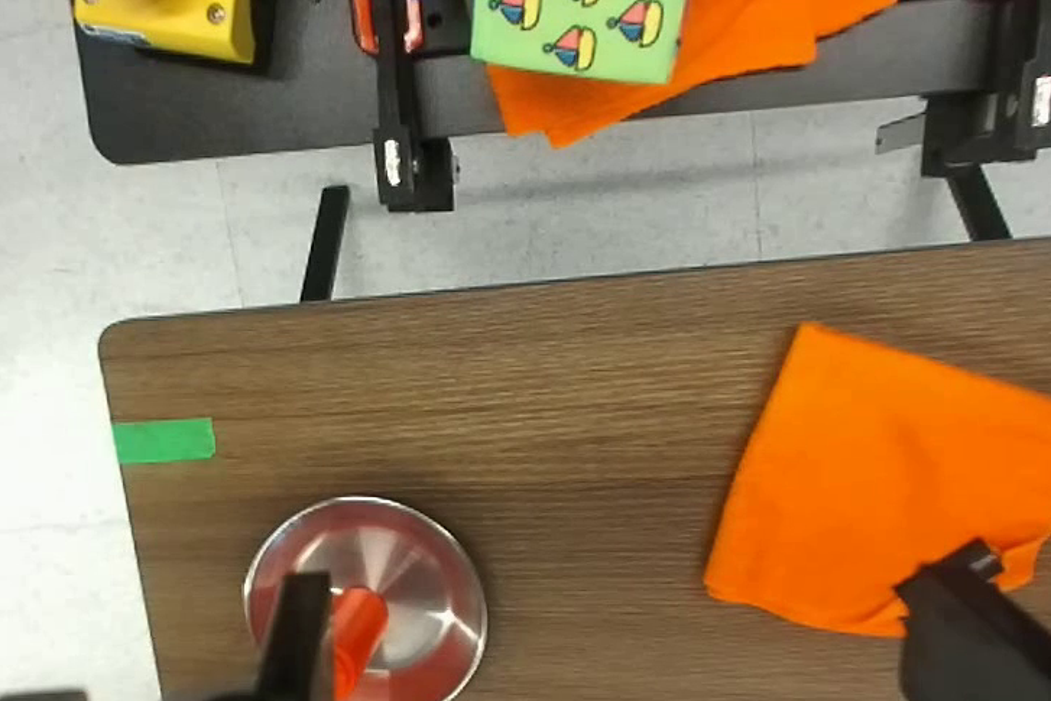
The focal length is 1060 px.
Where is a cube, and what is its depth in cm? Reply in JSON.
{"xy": [580, 25], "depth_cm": 42.7}
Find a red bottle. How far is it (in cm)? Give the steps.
Location: (360, 626)
Edges: (344, 700), (364, 589)
Span in the image = sqrt((364 - 344)**2 + (700 - 589)**2) = 113 px
Physical span ~ 6.3 cm
Distance = focal length * physical span / span in the image = 1060 * 6.3 / 113 = 59.1 cm
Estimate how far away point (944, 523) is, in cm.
56.3
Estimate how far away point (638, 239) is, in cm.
119.8
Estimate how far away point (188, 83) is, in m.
0.530
